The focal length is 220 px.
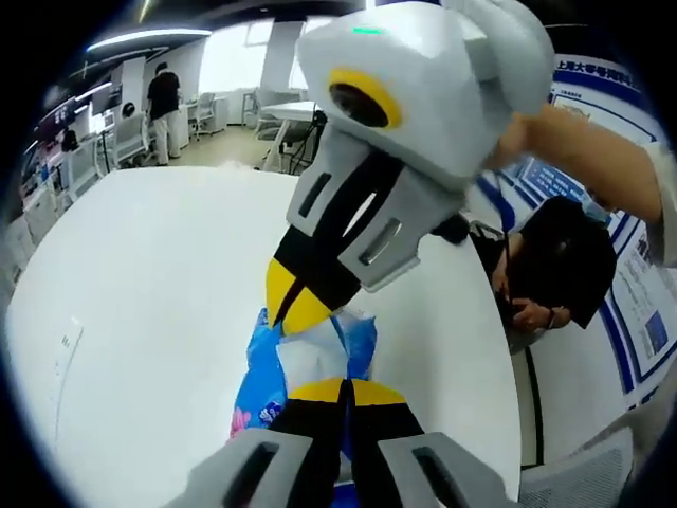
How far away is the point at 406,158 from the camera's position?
0.077 meters

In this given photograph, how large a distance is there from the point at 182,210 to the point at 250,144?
305.7 centimetres

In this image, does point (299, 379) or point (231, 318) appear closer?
point (299, 379)

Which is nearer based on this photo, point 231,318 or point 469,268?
point 231,318

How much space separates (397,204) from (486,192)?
2.530 meters

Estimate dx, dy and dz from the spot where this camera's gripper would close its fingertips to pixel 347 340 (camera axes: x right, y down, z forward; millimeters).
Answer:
(2, -12, 7)

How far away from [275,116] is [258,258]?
1.750 m

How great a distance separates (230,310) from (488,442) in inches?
12.36

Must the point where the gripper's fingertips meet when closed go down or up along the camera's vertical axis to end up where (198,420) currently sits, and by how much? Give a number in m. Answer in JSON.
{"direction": "down", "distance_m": 0.071}

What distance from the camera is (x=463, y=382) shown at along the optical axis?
0.204 meters

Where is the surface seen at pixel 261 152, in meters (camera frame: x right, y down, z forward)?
(-1.099, -1.553, 2.343)

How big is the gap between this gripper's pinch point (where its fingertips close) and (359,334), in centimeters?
2.0

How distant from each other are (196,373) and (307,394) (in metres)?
0.143

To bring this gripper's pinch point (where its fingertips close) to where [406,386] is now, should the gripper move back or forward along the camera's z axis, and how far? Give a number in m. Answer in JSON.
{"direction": "forward", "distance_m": 0.069}

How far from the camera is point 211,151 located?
2.245m

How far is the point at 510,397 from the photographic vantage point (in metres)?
0.195

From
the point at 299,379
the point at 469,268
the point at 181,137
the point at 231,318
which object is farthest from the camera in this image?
the point at 181,137

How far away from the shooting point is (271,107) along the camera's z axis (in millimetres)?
1324

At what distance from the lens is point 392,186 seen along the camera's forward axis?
0.101 meters

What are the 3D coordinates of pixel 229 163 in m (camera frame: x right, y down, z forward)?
(-1.376, -1.292, 2.048)

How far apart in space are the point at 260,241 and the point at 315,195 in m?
0.201

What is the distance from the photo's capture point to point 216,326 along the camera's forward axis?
0.626ft

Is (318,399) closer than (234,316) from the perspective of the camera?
Yes

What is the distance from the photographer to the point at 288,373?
11.3 cm

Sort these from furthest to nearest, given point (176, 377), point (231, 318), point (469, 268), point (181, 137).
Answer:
point (181, 137)
point (469, 268)
point (231, 318)
point (176, 377)

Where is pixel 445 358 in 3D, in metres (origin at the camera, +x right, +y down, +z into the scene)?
(0.109, 0.092, 0.222)

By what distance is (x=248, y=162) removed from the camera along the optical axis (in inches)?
83.50
